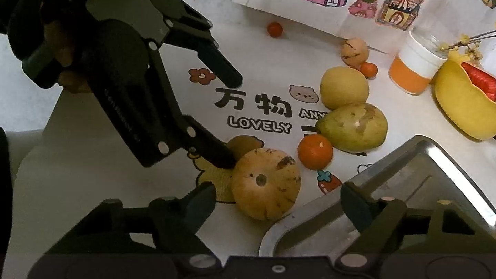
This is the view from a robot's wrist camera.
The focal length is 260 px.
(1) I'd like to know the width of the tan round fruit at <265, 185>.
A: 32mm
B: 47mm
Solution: B
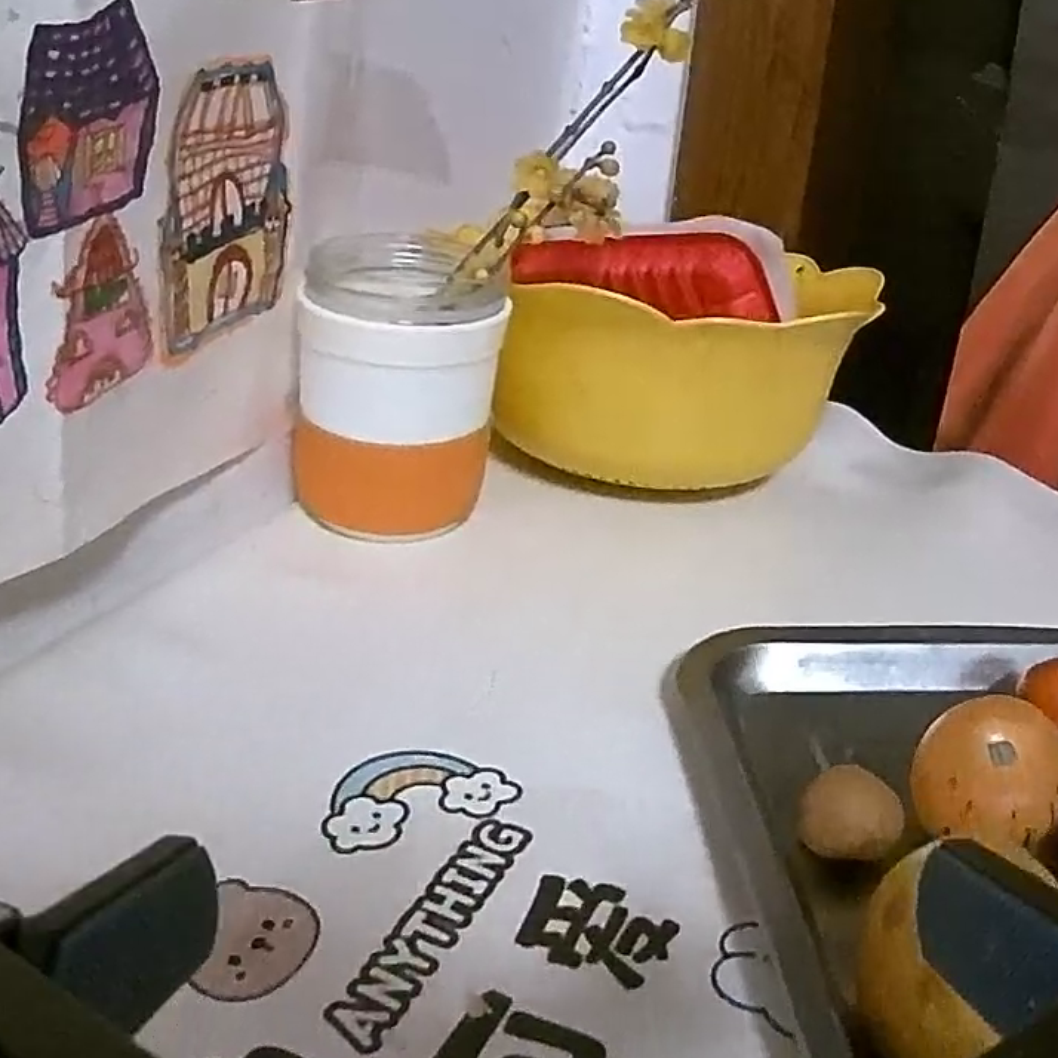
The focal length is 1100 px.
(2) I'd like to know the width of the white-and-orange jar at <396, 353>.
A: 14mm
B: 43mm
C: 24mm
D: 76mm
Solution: D
